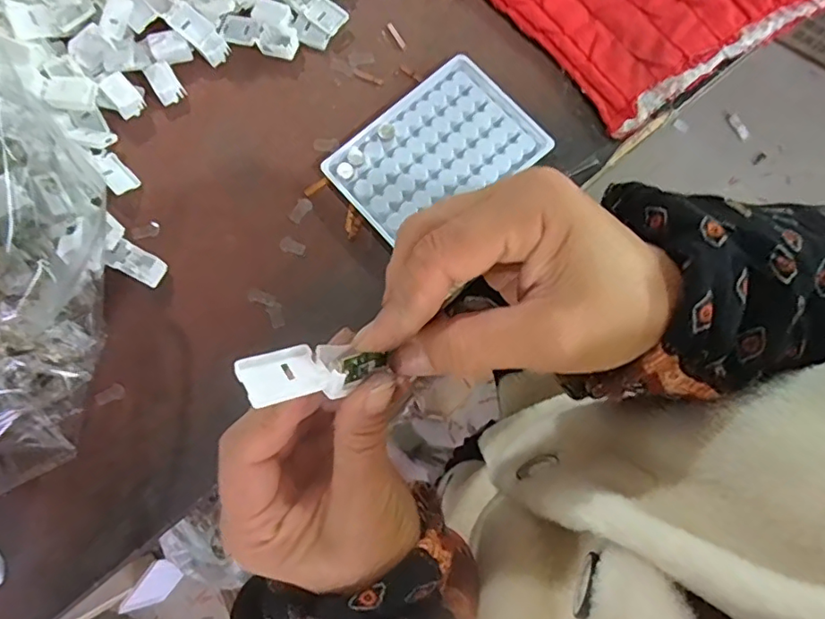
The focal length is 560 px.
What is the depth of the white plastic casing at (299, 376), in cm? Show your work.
Opposite edges: (233, 364), (348, 349)
True span ≈ 4.1 cm
Span in the image = √((348 - 233)² + (364 - 349)²) = 116 px
Distance = focal length × true span / span in the image = 560 × 4.1 / 116 = 19.8 cm
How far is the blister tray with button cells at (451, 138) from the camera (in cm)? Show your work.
Opposite edges: (361, 215), (509, 96)
True span ≈ 12.9 cm
Span in the image = √((509 - 361)² + (215 - 96)²) = 190 px
Distance = focal length × true span / span in the image = 560 × 12.9 / 190 = 38.0 cm
